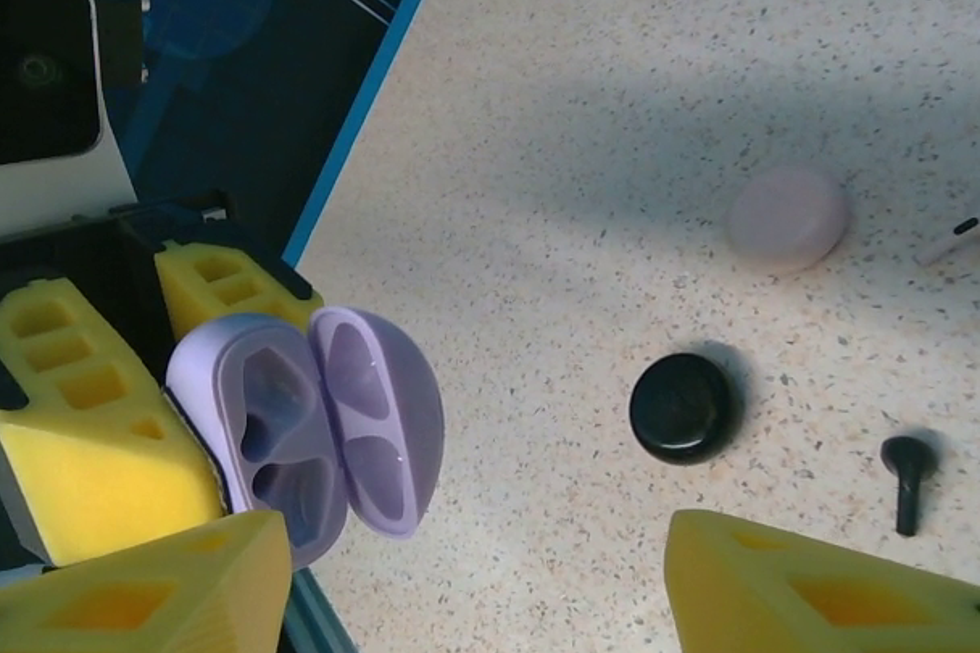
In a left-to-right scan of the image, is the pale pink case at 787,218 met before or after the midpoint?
After
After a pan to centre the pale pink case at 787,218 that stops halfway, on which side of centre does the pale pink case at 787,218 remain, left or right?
Right
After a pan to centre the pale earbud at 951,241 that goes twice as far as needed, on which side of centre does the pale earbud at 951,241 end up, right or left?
Left
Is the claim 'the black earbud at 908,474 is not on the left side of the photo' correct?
Yes
